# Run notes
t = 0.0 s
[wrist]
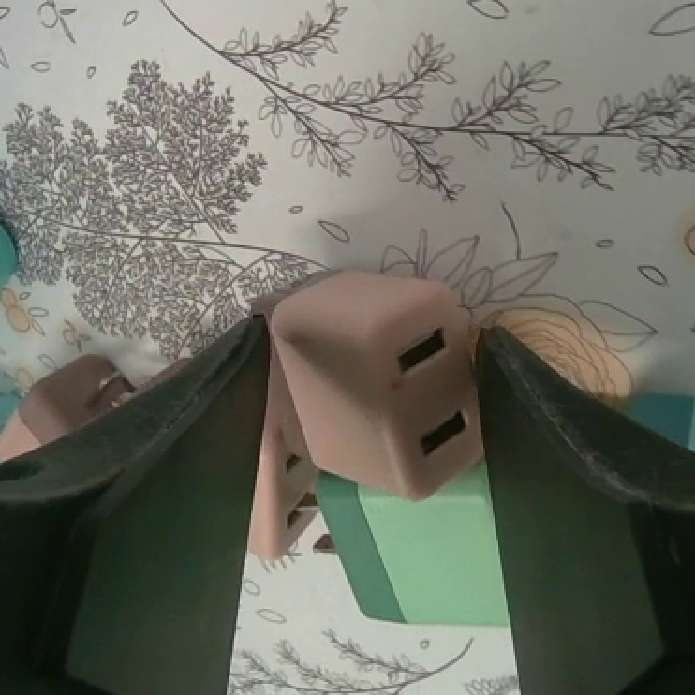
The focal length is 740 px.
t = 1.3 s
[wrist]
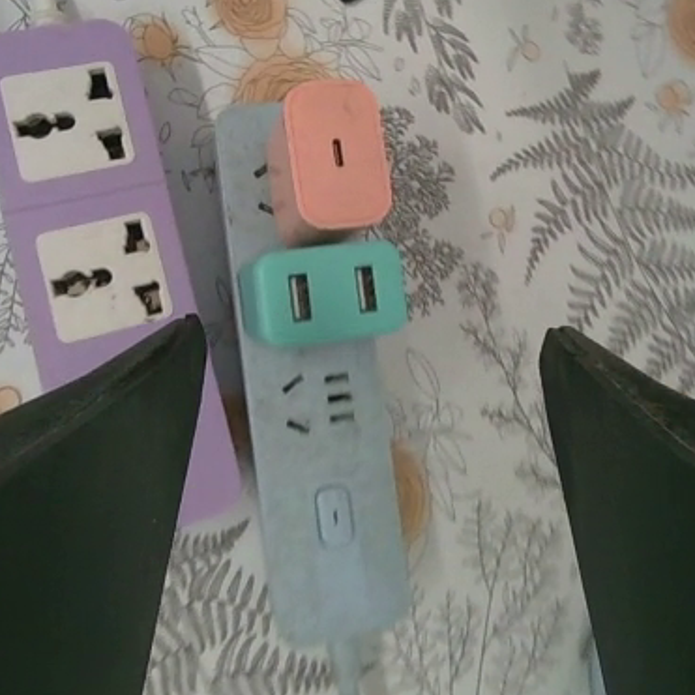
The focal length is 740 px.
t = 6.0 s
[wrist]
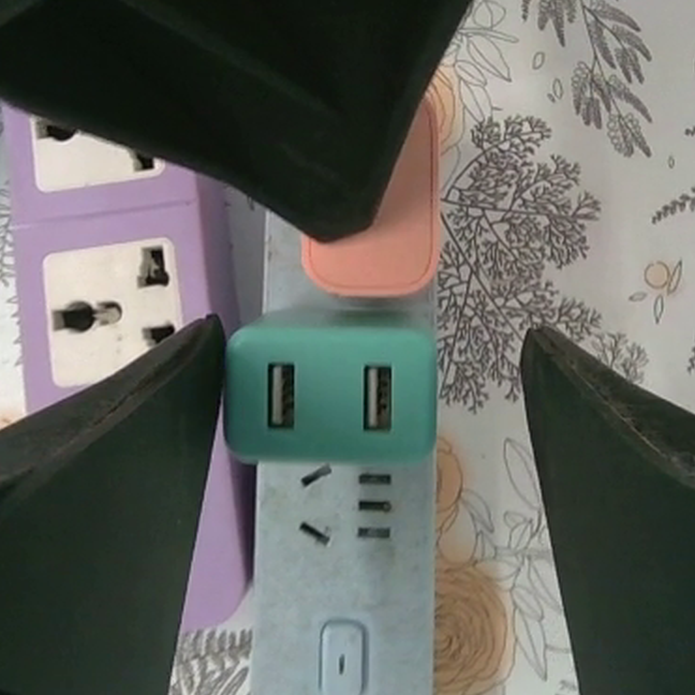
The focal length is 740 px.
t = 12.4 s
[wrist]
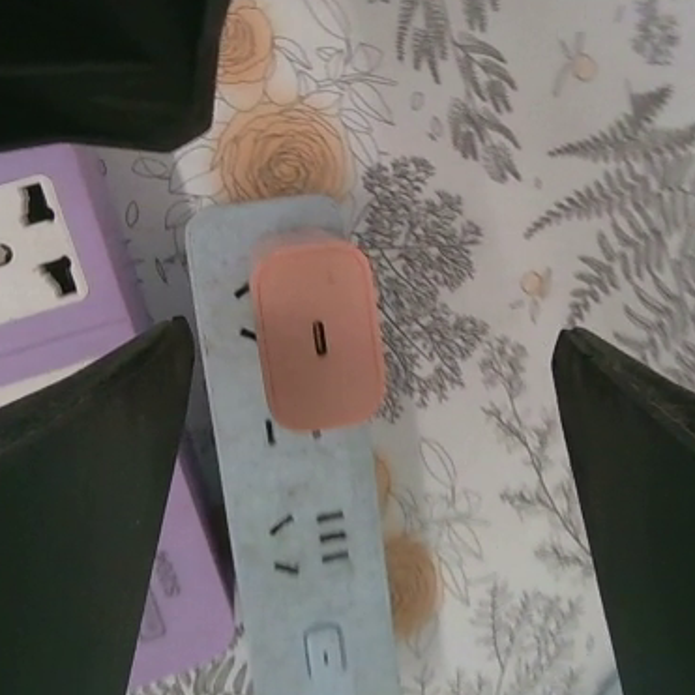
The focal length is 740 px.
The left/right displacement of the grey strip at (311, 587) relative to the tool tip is 1.8 centimetres left.
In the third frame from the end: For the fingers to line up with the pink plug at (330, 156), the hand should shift 1.2 centimetres left.
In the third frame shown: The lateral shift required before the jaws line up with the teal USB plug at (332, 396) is 0.7 centimetres left.
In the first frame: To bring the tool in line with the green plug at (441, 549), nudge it right.
